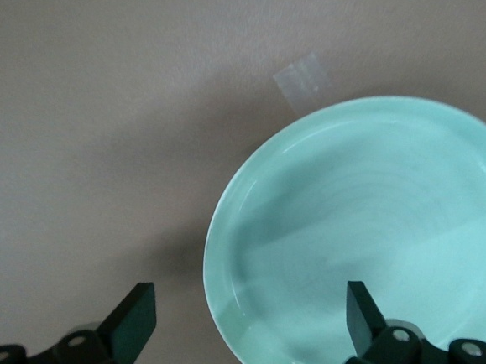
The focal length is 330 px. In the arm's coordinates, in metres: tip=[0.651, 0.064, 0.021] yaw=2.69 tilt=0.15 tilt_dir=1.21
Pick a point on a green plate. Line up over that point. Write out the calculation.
Green plate: at (396, 194)
Going straight down, the gripper lands at: (252, 270)
Gap right in the image ≈ 0.079 m
Gap up in the image ≈ 0.042 m
Image right, in the arm's axes = (cos(yaw), sin(yaw)) = (cos(2.69), sin(2.69)) = (-0.900, 0.436)
Image up, in the arm's axes = (-sin(yaw), cos(yaw)) = (-0.436, -0.900)
Move = gap right × image right + gap up × image up = 0.079 × (-0.900, 0.436) + 0.042 × (-0.436, -0.900) = (-0.089, -0.003) m
Goal = tip + move = (0.651, 0.064) + (-0.089, -0.003) = (0.562, 0.061) m
Distance to move = √((-0.089)² + (-0.003)²) = 0.089 m
Lined up before moving (within 0.02 m)? 0.089 ≥ 0.02, so no
